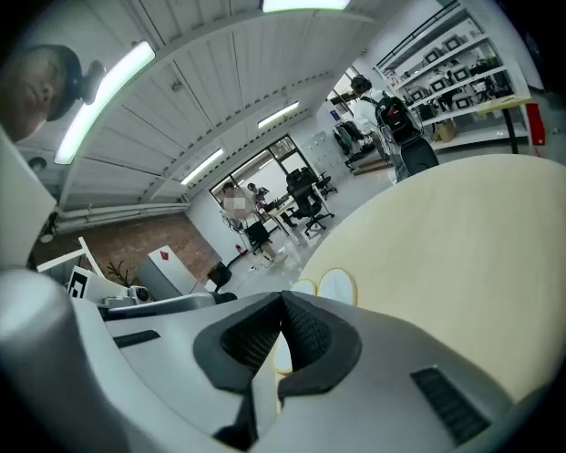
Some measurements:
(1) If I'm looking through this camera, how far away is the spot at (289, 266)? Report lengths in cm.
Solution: 225.0cm
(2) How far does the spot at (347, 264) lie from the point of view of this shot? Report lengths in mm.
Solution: 397mm
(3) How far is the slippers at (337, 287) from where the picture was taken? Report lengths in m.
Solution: 0.352m
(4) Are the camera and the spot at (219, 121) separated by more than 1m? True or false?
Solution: true
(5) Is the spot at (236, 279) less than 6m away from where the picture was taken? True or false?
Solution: true
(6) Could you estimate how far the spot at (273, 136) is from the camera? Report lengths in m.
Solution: 4.179m
